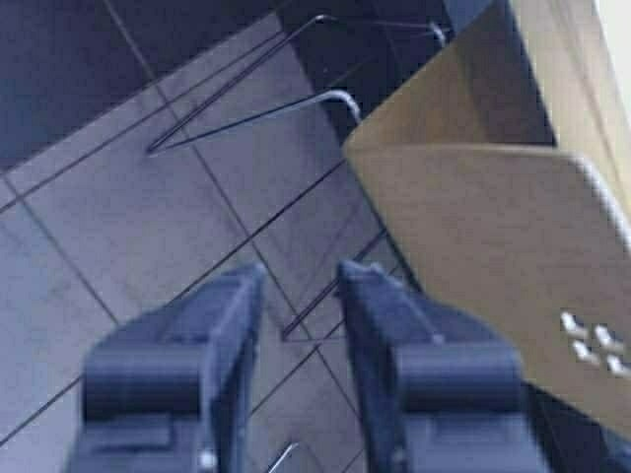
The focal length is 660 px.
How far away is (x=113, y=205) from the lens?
1.095 meters

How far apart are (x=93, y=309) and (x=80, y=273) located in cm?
6.7

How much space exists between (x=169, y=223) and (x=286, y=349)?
0.388 metres

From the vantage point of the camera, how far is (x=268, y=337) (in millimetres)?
1352

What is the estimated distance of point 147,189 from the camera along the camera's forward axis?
3.712 ft

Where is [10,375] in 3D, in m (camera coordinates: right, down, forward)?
(-0.490, 0.195, 1.046)

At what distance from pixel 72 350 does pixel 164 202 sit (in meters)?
0.295

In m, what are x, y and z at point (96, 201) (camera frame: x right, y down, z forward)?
(-0.364, -0.087, 1.077)

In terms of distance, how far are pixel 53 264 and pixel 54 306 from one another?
0.070 m

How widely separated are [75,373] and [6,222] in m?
0.282

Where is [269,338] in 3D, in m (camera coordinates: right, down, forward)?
(-0.099, 0.174, 1.352)

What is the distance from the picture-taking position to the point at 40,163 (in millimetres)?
1018

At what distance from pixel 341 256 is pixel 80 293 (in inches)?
22.69

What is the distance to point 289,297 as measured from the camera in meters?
1.368

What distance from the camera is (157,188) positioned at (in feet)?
3.757

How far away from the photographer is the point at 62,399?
110.0 cm

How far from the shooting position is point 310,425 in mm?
1432

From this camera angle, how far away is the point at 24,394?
3.488 feet
